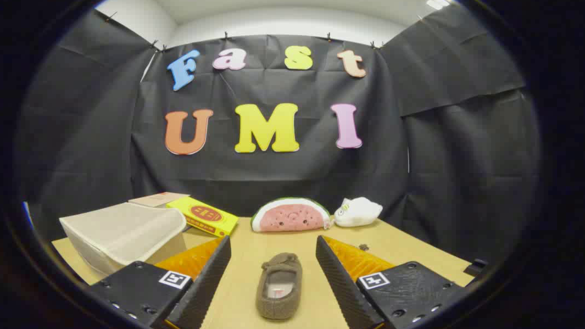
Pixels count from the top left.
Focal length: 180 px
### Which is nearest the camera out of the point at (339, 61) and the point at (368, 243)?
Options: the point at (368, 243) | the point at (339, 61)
the point at (368, 243)

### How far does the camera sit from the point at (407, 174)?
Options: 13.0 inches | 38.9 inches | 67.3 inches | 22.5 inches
38.9 inches

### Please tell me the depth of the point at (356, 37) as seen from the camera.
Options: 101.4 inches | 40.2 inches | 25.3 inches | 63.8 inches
40.2 inches

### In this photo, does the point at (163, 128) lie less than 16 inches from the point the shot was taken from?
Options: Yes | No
No

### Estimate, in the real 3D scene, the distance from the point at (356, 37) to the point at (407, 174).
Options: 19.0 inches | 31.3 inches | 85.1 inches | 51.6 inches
51.6 inches

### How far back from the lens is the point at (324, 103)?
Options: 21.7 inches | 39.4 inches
39.4 inches

